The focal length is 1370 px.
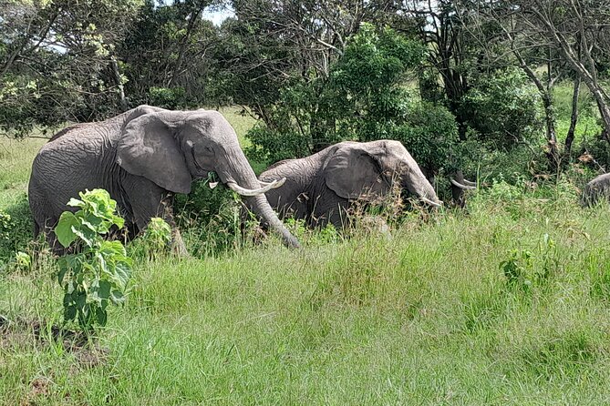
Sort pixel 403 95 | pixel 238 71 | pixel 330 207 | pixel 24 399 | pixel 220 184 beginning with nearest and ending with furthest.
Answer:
pixel 24 399, pixel 220 184, pixel 330 207, pixel 403 95, pixel 238 71

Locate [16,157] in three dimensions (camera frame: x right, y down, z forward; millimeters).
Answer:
(-8101, -1295, 38469)

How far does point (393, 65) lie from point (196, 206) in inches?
255

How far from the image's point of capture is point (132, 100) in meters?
36.6

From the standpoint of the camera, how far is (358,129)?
2542 cm

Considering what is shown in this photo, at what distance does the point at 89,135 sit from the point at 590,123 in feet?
73.8

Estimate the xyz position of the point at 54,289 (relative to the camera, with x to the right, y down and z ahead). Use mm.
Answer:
(-1889, 649, 10305)

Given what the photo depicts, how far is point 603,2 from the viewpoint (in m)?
24.1

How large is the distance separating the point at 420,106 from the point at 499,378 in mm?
16974

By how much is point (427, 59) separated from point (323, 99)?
352cm

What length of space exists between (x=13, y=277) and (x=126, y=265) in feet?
7.86

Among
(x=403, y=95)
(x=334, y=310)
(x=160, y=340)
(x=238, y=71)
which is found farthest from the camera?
(x=238, y=71)

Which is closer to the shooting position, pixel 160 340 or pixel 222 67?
pixel 160 340

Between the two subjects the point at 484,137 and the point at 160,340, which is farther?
the point at 484,137

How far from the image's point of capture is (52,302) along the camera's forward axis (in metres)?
9.66

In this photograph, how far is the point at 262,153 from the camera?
1123 inches

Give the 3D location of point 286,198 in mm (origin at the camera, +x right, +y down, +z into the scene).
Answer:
(-291, -66, 21859)

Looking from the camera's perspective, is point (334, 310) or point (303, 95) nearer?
point (334, 310)

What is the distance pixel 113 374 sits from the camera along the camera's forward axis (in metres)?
7.91

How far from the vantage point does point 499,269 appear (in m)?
10.8

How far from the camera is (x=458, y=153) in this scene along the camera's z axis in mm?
24078

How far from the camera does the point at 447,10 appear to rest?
28062mm

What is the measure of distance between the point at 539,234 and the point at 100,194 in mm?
4859
